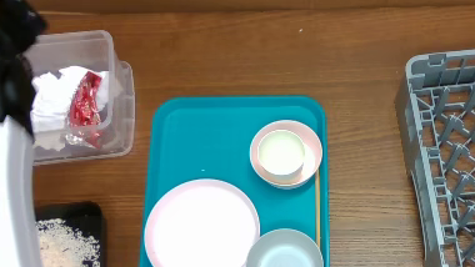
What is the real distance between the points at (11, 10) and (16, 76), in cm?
18.6
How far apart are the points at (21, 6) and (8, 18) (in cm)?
2.9
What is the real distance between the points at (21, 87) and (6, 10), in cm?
16.9
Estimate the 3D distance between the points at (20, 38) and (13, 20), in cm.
1.9
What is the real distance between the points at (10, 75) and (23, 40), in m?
0.174
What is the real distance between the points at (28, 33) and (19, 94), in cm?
18.2
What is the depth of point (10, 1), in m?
0.623
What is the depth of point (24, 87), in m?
0.502
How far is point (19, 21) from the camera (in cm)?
61.8
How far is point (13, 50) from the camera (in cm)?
53.3
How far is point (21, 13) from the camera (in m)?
0.633
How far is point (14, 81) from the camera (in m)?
0.483
